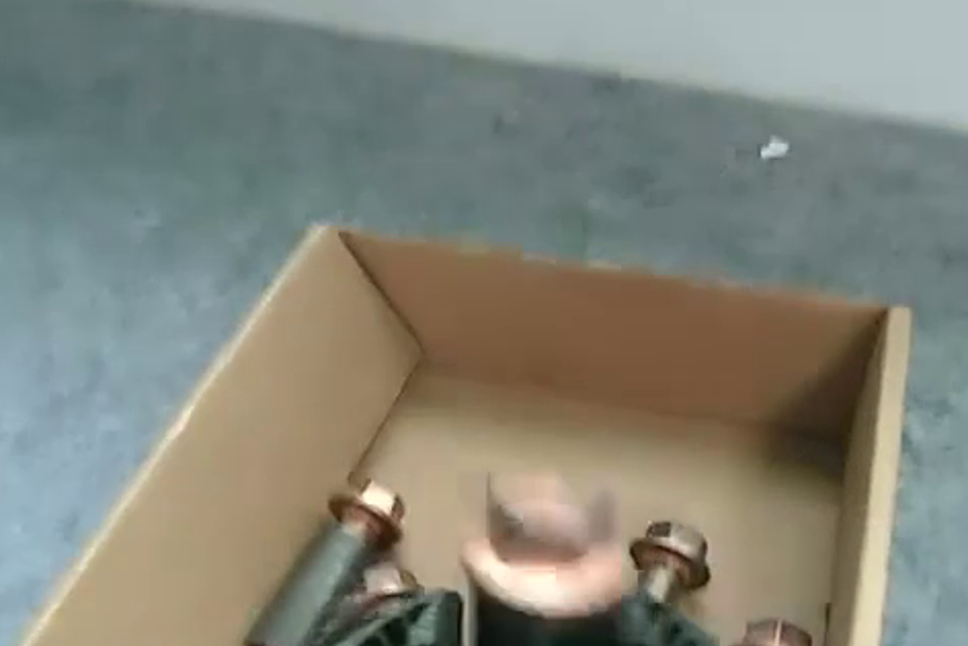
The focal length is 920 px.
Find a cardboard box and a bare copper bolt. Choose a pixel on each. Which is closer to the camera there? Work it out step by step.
Cardboard box: pixel (735, 409), depth ≈ 25.3 cm
Bare copper bolt: pixel (671, 562), depth ≈ 21.6 cm
Depths: 21.6 < 25.3
Answer: bare copper bolt
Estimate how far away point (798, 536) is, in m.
0.234
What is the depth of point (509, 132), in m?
0.361
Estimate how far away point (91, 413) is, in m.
0.290
